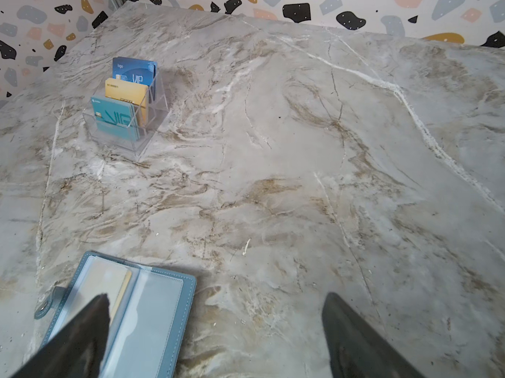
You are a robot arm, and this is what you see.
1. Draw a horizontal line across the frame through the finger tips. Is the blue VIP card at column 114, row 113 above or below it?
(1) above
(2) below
1
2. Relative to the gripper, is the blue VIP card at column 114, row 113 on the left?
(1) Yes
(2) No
1
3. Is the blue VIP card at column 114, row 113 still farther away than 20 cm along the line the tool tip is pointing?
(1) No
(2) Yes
2
